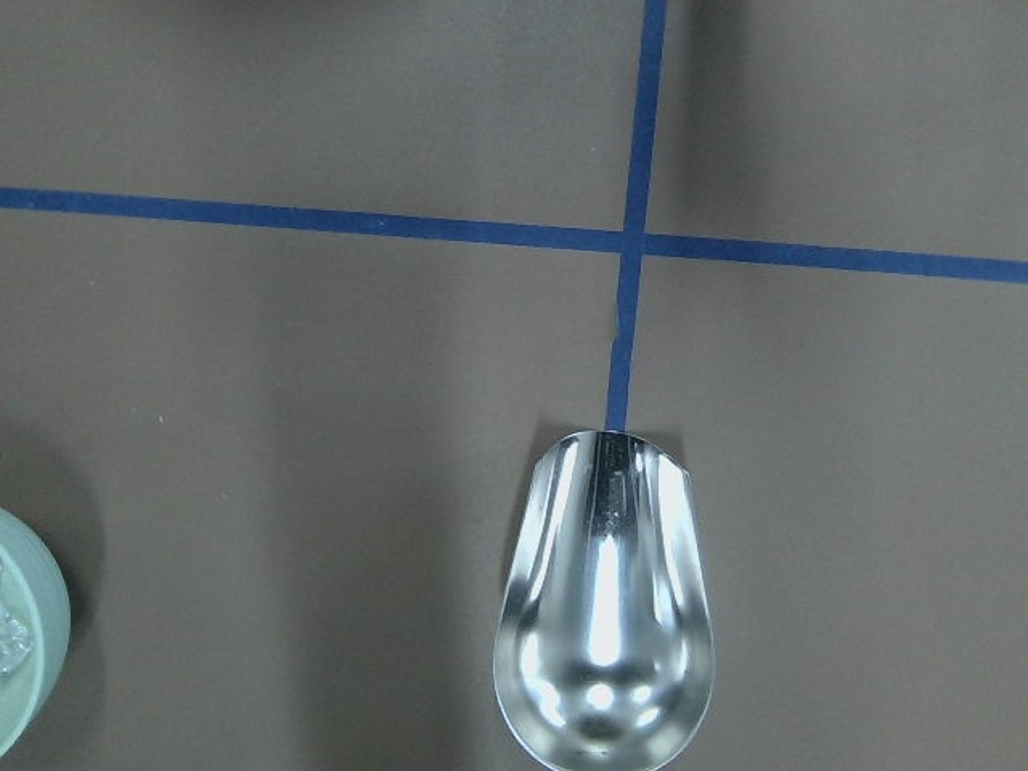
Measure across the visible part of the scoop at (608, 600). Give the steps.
True size ≈ 9.1 cm
Edges: (505, 600), (705, 600)
Size in the image = 705 - 505 = 200 px
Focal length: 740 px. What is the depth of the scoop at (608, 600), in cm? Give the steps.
Distance from the camera = focal length × true size / size in the image = 740 × 9.1 / 200 = 33.7 cm
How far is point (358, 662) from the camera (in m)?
0.37
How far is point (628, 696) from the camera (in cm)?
33.3
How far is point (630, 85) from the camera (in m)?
0.34
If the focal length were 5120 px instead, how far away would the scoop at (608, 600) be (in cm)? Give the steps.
Distance from the camera = focal length × true size / size in the image = 5120 × 9.1 / 200 = 233.0 cm
